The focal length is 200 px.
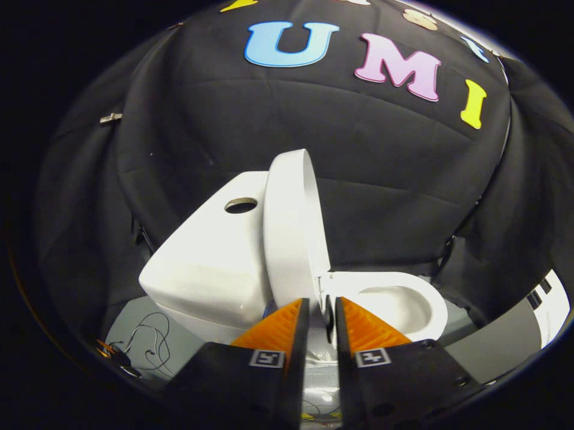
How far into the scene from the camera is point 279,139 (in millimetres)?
610

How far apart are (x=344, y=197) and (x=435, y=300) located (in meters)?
0.55

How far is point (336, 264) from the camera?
3.132 feet

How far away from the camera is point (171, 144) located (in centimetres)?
60.0

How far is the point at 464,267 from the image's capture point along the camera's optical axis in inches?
30.97

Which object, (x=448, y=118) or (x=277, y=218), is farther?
(x=448, y=118)

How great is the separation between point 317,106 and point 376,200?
0.48 meters

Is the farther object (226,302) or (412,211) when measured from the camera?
(412,211)

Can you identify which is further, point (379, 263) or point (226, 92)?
point (379, 263)

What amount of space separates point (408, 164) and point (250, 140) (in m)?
0.60

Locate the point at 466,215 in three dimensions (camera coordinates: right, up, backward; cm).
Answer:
(99.1, 1.2, -76.0)

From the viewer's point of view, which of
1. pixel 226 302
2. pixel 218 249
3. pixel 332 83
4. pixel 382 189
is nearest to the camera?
pixel 226 302

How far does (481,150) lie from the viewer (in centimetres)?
53.9

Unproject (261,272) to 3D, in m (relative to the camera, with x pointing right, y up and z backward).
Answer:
(-0.023, -0.055, -0.160)

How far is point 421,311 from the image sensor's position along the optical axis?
429 mm

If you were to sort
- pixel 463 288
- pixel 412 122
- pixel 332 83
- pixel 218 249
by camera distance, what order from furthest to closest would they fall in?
pixel 463 288 → pixel 412 122 → pixel 332 83 → pixel 218 249

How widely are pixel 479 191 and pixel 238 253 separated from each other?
1191 millimetres

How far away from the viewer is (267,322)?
0.10 m

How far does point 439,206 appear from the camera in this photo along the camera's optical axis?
0.74 meters

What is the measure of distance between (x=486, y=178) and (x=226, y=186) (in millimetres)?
1203

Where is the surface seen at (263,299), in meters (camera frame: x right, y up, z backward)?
(-0.023, -0.081, -0.151)

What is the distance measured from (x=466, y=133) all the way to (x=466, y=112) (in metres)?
0.12

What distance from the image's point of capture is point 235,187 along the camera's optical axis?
327mm
